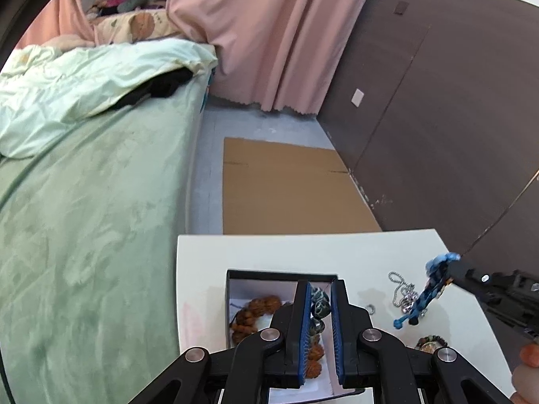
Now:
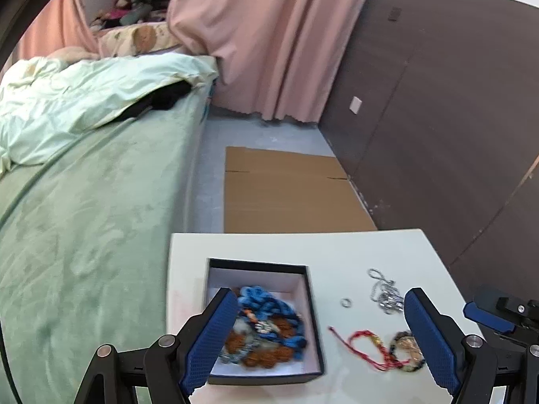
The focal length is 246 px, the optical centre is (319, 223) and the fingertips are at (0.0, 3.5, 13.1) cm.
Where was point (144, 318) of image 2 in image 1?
[150, 336]
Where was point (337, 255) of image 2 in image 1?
[357, 259]
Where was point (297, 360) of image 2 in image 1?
[325, 376]
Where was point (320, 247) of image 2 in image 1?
[339, 250]
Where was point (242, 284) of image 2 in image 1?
[265, 295]
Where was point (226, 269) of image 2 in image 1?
[247, 280]
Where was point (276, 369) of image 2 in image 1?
[303, 386]
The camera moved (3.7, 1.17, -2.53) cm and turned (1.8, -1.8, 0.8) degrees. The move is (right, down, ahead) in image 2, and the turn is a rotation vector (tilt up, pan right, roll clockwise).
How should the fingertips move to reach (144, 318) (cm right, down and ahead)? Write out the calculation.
In image 1: (150, 336)
Lens distortion: too large to triangulate
Depth by eye: about 20.3 cm
Right of the camera: about -19.1 cm
Down from the camera: about 10.4 cm
From the fingertips = (right, down, depth) - fingertips = (-19.1, 10.4, 20.3) - (0.0, 3.5, 13.1) = (-19.1, 6.9, 7.2) cm
Between the fingers? no
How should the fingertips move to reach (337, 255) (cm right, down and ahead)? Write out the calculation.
In image 1: (357, 259)
Lens distortion: small
Without the rotation = (357, 259) rotated by (-1.8, 1.8, -0.8) degrees = (366, 267)
Parallax in x = 366 - 337 = 29 px
Pixels from centre = 366 - 319 = 47 px
Depth = (focal length * move right - pixels from centre * move ahead) / parallax = (246 * 3.7 - 47 * (-2.53)) / 29 = (910.2 - (-118.91)) / 29 = 1029.11 / 29 = 35.5 cm
Right of the camera = (x - centre x) * depth / focal length = (337 - 319) * 35.5 / 246 = 2.6 cm
Down from the camera = (y - centre y) * depth / focal length = (255 - 223) * 35.5 / 246 = 4.6 cm
From the fingertips = (right, down, depth) - fingertips = (2.6, 4.6, 35.5) - (0.0, 3.5, 13.1) = (2.6, 1.1, 22.4) cm
Between the fingers? no
